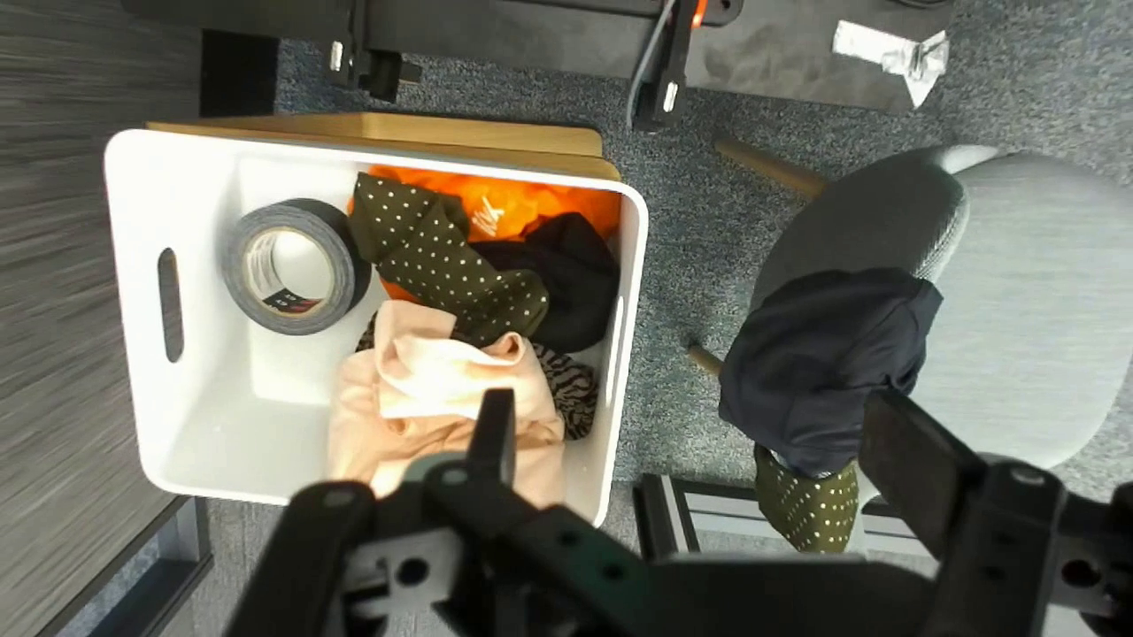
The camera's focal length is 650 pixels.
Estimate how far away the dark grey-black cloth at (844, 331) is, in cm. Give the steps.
Physical size ~ 18.1 cm
Edges: (764, 446), (890, 268)
Size in the image = sqrt((890 - 764)**2 + (446 - 268)**2) = 218 px
Distance = focal length * physical size / size in the image = 650 * 18.1 / 218 = 54.0 cm
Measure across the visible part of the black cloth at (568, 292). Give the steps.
Physical size ~ 12.1 cm
Edges: (530, 234), (600, 341)
Size in the image = sqrt((600 - 530)**2 + (341 - 234)**2) = 128 px
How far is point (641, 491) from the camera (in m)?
1.456
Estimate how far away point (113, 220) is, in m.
0.468
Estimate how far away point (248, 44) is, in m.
1.066
